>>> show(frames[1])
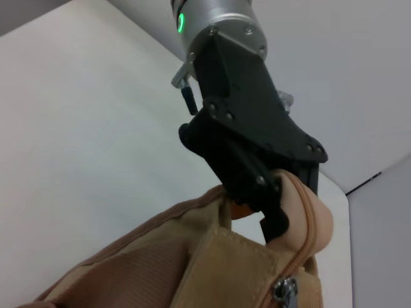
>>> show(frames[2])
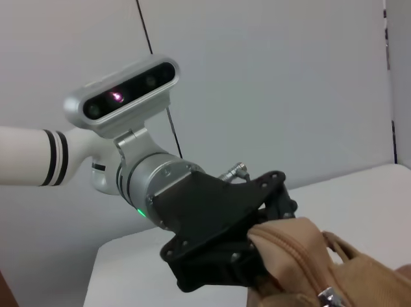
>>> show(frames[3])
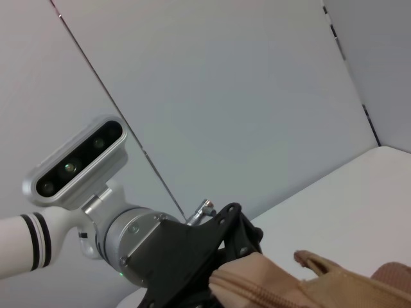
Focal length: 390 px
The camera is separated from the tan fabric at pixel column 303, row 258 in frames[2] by 0.182 metres.
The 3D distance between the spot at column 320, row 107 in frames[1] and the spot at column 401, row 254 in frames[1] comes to 0.274 metres.
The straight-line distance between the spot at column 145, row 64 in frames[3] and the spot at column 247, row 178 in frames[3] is 0.285 metres.
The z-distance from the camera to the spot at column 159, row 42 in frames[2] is 0.668 metres.
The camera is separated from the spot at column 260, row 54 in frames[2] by 0.690 metres.
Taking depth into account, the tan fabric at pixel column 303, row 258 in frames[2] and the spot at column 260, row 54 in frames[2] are 0.557 metres apart.
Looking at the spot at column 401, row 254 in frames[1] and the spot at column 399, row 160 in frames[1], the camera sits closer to the spot at column 401, row 254 in frames[1].
